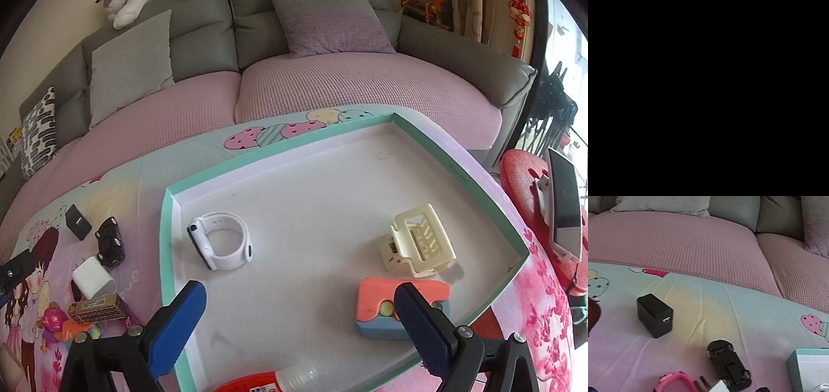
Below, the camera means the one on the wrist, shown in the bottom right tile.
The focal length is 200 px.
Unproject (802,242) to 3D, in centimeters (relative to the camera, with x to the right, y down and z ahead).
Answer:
(45.6, -26.7, 84.3)

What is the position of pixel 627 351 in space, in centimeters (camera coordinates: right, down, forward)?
(-10.5, 7.3, 22.7)

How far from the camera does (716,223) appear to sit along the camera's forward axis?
747 mm

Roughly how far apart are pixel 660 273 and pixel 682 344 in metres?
0.18

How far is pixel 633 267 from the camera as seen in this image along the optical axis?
0.39 m

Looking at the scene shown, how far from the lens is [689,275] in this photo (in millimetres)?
437

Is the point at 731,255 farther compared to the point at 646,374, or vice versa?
the point at 731,255

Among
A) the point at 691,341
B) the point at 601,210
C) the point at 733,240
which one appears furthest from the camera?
the point at 601,210

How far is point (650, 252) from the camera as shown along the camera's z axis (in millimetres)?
462

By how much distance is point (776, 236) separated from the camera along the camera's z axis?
2.811 ft

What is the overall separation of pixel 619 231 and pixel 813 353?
589 mm

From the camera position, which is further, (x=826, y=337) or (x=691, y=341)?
(x=826, y=337)

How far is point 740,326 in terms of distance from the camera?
1.000 ft

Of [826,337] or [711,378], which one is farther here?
[826,337]

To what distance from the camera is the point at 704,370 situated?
0.23m

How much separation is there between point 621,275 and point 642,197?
0.50 meters

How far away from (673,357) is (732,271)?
11.26 inches

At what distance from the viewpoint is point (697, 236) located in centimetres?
57.7

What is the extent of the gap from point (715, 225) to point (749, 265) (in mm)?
297

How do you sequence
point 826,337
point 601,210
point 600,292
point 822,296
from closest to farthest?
point 600,292 → point 826,337 → point 822,296 → point 601,210

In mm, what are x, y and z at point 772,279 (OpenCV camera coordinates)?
(179, -47, 523)

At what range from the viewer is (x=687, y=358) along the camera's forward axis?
0.24 m

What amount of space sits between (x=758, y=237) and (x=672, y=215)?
1.339 ft
